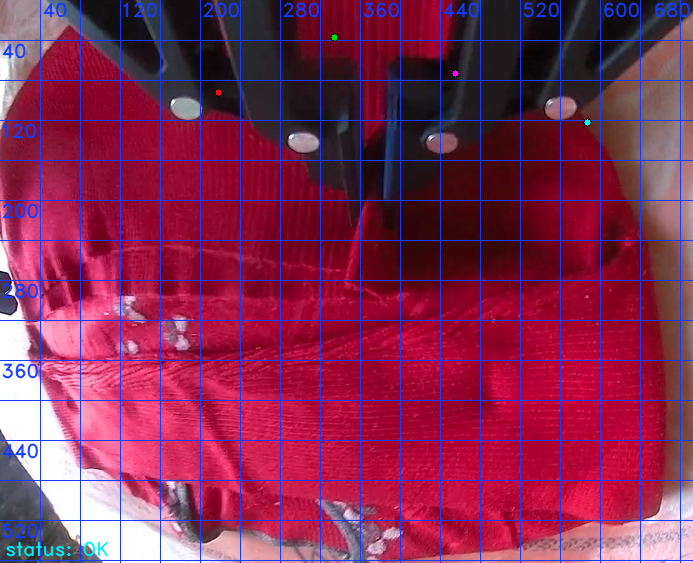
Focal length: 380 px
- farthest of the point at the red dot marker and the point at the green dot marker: The point at the green dot marker.
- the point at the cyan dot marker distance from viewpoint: 0.097 m.
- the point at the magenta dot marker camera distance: 0.062 m.
